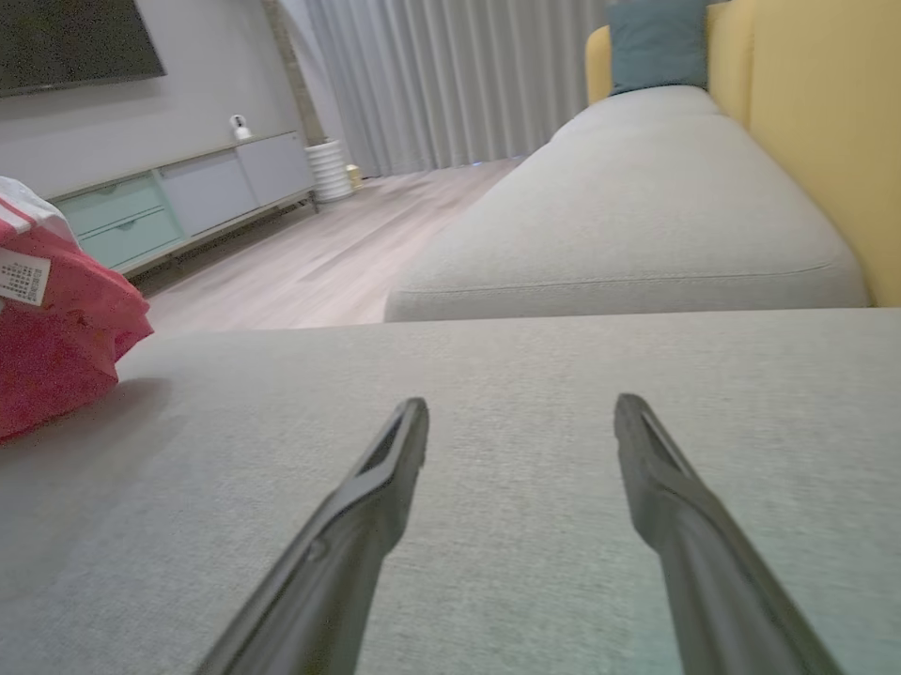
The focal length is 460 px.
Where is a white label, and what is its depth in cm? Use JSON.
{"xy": [17, 276], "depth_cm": 25.2}
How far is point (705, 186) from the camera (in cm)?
61.4
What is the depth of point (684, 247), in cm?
48.7
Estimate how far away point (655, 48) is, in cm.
214.6
